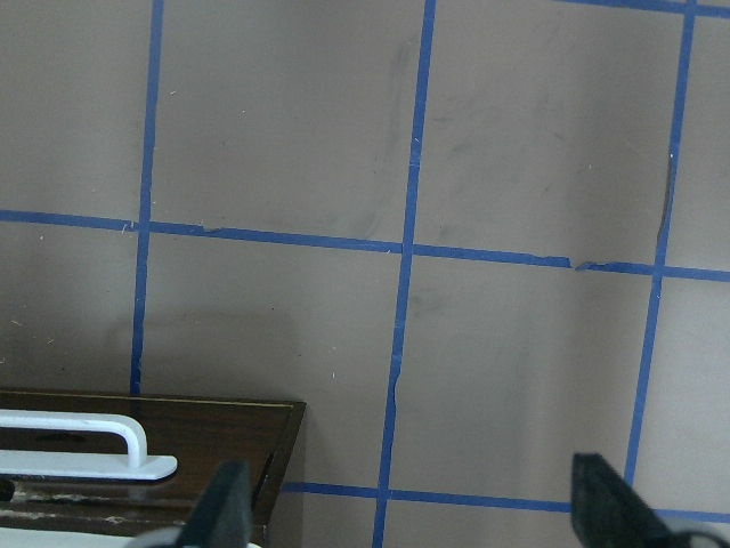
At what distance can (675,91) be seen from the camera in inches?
18.87

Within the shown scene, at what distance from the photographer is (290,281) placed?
49.2 cm

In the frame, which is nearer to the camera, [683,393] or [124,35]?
[124,35]

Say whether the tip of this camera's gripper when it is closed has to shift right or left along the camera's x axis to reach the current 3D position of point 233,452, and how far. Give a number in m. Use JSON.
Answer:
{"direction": "left", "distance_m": 0.110}

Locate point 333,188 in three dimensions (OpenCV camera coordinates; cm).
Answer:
(-3.0, -8.0, 48.4)

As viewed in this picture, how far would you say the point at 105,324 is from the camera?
49.3 cm

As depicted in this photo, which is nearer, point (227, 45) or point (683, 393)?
point (227, 45)

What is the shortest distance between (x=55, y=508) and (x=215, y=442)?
0.395 ft

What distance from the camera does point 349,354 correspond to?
0.499m

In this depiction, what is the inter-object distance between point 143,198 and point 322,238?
0.547 feet

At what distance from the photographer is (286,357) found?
19.63 inches

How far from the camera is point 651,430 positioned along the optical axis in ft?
1.671

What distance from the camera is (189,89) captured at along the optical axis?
0.474 metres

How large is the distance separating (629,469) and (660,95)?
354 millimetres

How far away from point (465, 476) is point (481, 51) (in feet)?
1.301

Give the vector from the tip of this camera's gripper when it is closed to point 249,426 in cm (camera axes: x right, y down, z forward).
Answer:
(-11.0, 6.7, 28.0)

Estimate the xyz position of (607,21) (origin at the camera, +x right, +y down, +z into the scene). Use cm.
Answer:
(21.6, -22.9, 47.3)

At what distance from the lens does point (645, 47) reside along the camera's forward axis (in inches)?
18.72

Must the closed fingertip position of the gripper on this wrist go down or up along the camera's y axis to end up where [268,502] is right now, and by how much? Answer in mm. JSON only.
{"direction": "down", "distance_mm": 81}

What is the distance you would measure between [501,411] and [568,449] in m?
0.076

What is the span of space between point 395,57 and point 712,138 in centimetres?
30.0

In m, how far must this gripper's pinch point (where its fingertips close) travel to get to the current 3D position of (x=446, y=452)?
0.372

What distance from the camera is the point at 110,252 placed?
487mm

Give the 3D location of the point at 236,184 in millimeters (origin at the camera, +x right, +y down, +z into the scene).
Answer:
(-118, -83, 482)
